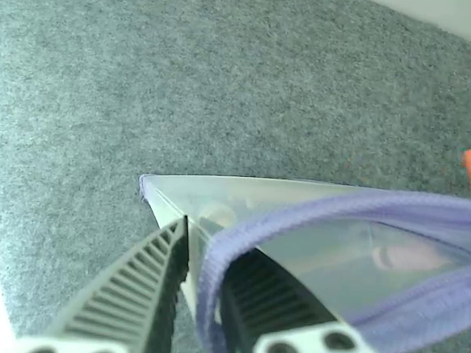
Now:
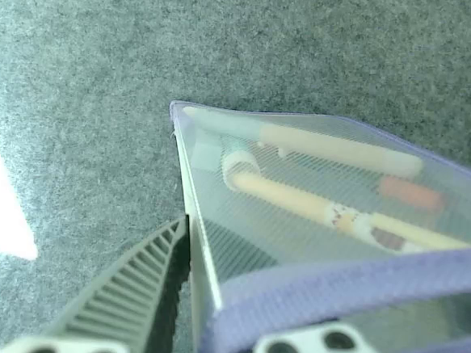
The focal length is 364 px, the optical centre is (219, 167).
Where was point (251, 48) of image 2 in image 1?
[222, 146]
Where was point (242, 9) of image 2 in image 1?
[211, 117]
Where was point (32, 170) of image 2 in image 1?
[20, 265]
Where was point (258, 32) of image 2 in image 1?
[226, 134]
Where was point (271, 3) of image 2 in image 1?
[234, 112]
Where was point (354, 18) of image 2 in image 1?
[302, 120]
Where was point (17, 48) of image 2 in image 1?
[17, 154]
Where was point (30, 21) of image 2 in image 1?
[30, 133]
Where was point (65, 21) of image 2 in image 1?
[61, 132]
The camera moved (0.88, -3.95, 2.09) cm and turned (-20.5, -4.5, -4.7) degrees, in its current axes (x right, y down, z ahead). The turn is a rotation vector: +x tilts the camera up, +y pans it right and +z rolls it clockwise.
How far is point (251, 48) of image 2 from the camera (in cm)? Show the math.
Same point in image 1: (222, 146)
Lens distortion: small
Without the rotation = (222, 146) rotated by (20.5, 4.5, 4.7) degrees = (260, 8)
Shift in y = 8 - 48 = -40 px
Pixels from centre = 8 - 167 = -159 px
Depth = (focal length * move down - pixels from centre * move ahead) / shift = (364 * (-3.95) - (-159) * 2.09) / (-40) = (-1437.8 - (-332.31)) / (-40) = -1105.49 / (-40) = 27.6 cm
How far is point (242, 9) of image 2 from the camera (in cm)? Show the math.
Same point in image 1: (211, 117)
Lens distortion: small
Without the rotation = (211, 117) rotated by (20.5, 4.5, 4.7) degrees = (251, -29)
Shift in y = -29 - 9 = -38 px
Pixels from centre = -29 - 167 = -196 px
Depth = (focal length * move down - pixels from centre * move ahead) / shift = (364 * (-3.95) - (-196) * 2.09) / (-38) = (-1437.8 - (-409.64)) / (-38) = -1028.16 / (-38) = 27.1 cm
